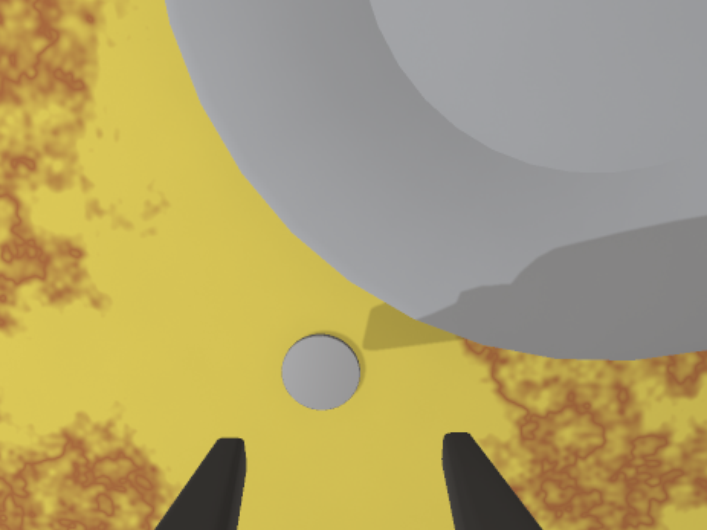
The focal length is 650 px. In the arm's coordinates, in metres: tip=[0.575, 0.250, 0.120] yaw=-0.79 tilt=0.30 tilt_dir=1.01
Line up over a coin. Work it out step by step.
Coin: at (321, 371)
Going straight down, the gripper lands at: (351, 392)
Error right in the image: about -0.009 m
Error up in the image: about 0.007 m
Image right, in the arm's axes = (cos(yaw), sin(yaw)) = (cos(-0.79), sin(-0.79)) = (0.704, -0.710)
Image up, in the arm's axes = (-sin(yaw), cos(yaw)) = (0.710, 0.704)
Move = error right * image right + error up * image up = -0.009 * (0.704, -0.710) + 0.007 * (0.710, 0.704) = (-0.001, 0.011) m
New position = tip + move = (0.575, 0.250) + (-0.001, 0.011) = (0.574, 0.261) m
Length of the move = sqrt((-0.001)^2 + 0.011^2) = 0.011 m
Lined up to begin with (within 0.02 m)? 0.011 < 0.02, so yes
